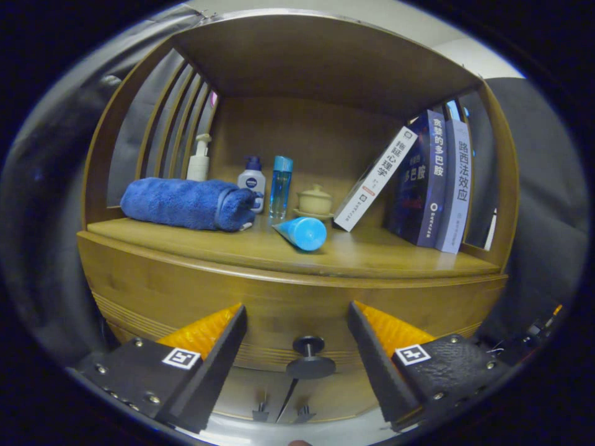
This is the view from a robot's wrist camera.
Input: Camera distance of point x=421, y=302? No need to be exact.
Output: 145mm
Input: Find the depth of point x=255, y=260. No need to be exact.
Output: 152mm
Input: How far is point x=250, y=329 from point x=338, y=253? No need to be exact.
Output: 114mm
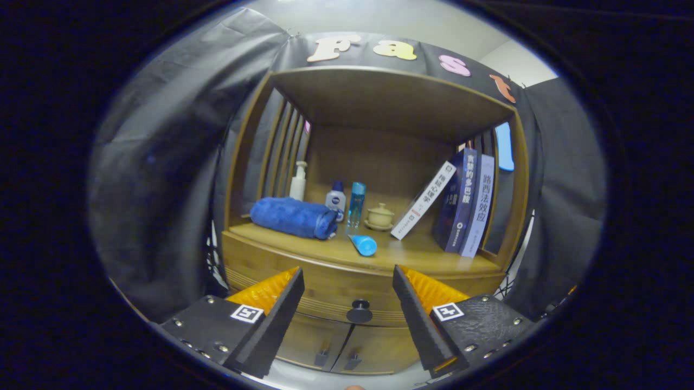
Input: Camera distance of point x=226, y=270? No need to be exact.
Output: 250mm
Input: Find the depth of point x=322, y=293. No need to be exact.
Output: 239mm
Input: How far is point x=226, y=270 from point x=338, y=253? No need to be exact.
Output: 222mm
